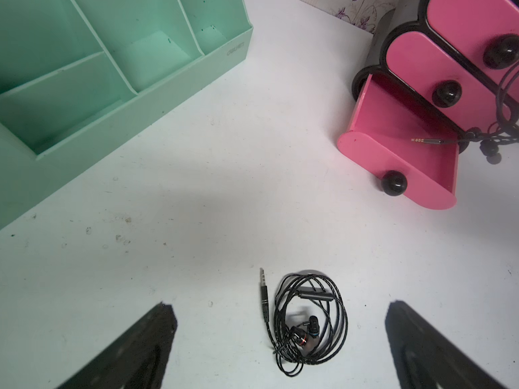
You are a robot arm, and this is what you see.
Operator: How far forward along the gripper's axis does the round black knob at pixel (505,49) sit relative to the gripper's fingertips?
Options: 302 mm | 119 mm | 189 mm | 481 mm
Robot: 189 mm
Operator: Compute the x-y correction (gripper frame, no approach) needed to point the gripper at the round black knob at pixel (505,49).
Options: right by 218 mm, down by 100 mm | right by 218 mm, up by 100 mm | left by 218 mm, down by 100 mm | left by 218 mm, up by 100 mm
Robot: right by 218 mm, up by 100 mm
